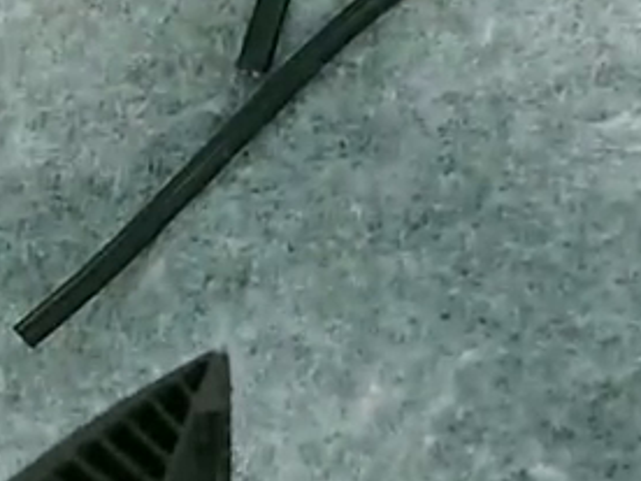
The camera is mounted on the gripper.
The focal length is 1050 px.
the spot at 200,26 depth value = 7.2 inches
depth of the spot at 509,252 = 6.8 inches
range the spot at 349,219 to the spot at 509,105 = 1.3 inches
